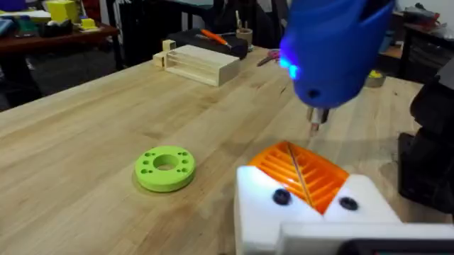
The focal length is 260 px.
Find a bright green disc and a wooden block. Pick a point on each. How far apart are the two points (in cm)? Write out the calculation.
Bright green disc: pixel (166, 163), depth ≈ 40.9 cm
Wooden block: pixel (208, 66), depth ≈ 67.1 cm
Gap across the image ≈ 22.4 cm
Depth gap = 67.1 - 40.9 = 26.2 cm
Distance = √(gap across the image² + depth gap²) = √(22.4² + 26.2²) = 34.5 cm
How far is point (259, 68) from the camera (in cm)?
81.8
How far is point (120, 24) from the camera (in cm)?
233.1
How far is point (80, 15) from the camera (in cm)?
148.0
